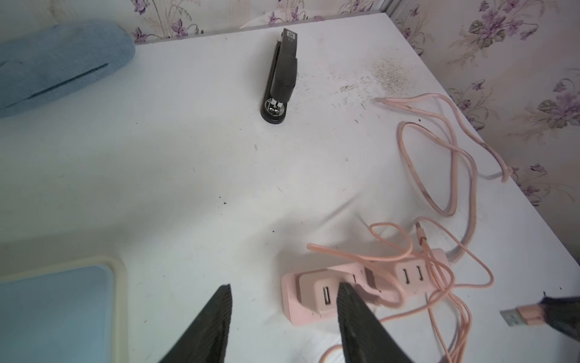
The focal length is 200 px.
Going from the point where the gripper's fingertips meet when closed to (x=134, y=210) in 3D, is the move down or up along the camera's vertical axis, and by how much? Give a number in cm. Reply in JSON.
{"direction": "up", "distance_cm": 2.0}

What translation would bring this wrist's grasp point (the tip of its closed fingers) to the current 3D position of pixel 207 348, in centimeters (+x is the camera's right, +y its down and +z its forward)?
(-2.6, 0.2, -2.8)

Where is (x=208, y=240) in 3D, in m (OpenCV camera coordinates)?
(-0.084, 0.062, 0.219)

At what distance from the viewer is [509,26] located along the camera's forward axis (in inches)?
16.31

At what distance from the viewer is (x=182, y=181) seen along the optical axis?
231 millimetres

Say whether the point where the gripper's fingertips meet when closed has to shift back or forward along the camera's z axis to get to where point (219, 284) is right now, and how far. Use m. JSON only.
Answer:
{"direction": "forward", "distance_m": 0.113}

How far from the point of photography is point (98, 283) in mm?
155

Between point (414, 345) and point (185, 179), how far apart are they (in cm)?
33.4

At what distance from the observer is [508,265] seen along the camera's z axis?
34.7cm

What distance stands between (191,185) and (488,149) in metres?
0.57

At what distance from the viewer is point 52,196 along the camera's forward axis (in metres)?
0.19

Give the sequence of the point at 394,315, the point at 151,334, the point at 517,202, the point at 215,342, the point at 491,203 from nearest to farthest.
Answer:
the point at 215,342
the point at 151,334
the point at 394,315
the point at 491,203
the point at 517,202

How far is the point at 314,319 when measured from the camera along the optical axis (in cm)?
20.0

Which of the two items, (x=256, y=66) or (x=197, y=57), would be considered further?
(x=256, y=66)

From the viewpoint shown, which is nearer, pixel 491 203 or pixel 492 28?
pixel 491 203

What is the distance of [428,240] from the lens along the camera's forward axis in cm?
31.1

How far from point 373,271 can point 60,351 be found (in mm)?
260

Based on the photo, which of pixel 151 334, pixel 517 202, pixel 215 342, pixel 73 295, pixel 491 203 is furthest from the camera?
pixel 517 202

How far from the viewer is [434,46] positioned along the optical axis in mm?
522

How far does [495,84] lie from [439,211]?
1.206 feet

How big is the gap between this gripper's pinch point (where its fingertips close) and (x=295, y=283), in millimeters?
124

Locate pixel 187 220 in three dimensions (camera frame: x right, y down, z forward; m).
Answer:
(-0.106, 0.041, 0.219)

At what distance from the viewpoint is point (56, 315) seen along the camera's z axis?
0.469 ft

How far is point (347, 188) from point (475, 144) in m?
0.36

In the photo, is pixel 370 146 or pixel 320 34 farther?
pixel 320 34

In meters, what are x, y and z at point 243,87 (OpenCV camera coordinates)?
(-0.064, -0.127, 0.301)

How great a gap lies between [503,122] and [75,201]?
30.51 inches
